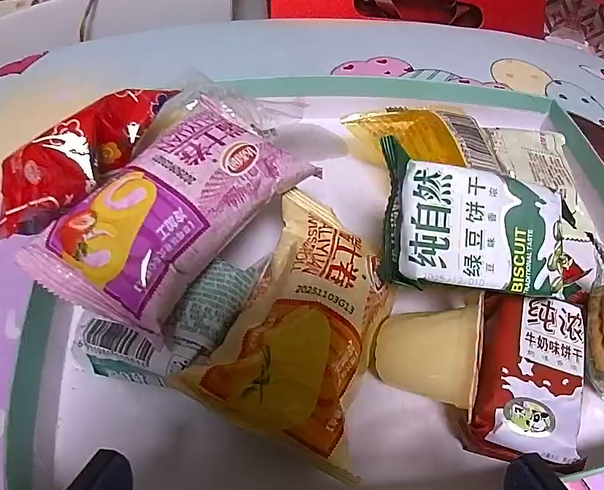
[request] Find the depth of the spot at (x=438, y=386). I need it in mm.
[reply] Roughly 145 millimetres from the viewpoint.
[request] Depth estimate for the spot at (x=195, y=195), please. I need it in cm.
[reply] Around 14.9 centimetres.
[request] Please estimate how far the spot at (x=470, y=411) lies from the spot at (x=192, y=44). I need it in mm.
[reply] My estimate is 353 millimetres.
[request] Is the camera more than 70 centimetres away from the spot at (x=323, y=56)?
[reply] No.
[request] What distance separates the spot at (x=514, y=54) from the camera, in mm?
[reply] 357 millimetres.
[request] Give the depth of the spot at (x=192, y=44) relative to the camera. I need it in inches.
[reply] Depth: 14.0 inches.
